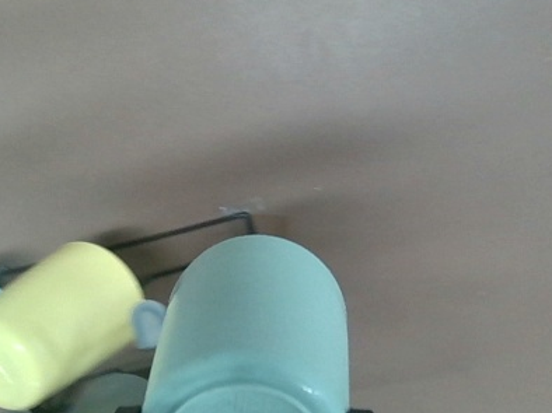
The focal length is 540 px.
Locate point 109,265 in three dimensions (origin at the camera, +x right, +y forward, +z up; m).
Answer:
(-0.103, 0.336, -0.037)

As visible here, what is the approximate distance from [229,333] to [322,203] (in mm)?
266

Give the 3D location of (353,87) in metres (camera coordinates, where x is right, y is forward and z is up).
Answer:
(0.055, 0.384, 0.083)

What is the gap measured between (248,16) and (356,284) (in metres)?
0.21

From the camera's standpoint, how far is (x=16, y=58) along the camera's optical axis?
0.39m

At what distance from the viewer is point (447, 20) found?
0.37 metres

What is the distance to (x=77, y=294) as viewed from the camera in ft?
1.03

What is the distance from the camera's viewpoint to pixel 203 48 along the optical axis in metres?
0.38

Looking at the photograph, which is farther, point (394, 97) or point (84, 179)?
point (84, 179)

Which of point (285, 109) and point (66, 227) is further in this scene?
point (66, 227)

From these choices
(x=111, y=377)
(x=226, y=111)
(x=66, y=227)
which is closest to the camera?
(x=111, y=377)

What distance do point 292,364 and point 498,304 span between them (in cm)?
32.8

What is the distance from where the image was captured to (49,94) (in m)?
0.40

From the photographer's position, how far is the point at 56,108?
399 millimetres

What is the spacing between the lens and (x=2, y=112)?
0.40 meters

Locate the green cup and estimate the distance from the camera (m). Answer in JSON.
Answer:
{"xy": [245, 406], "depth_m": 0.134}

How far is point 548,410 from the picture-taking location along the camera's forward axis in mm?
436

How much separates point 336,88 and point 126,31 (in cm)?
15.1
